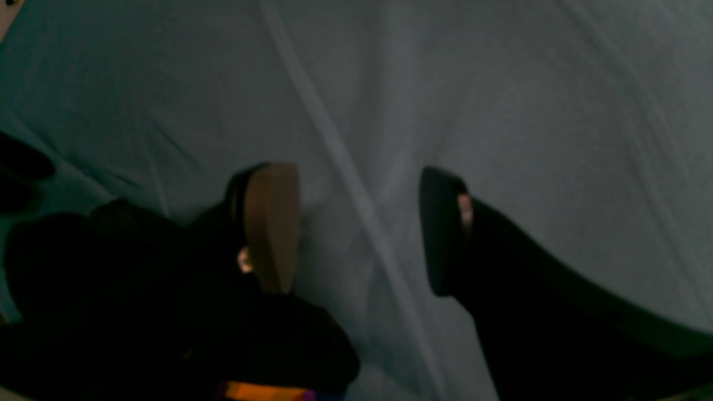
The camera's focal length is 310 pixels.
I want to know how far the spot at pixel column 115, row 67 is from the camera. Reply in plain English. Around 285 mm.
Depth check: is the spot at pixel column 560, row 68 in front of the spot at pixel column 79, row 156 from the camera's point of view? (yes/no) Yes
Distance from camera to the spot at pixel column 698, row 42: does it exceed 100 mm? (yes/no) Yes
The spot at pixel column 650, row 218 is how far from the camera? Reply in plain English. Depth: 145 mm.
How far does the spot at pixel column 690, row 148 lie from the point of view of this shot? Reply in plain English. It's roughly 144 mm from the lens.
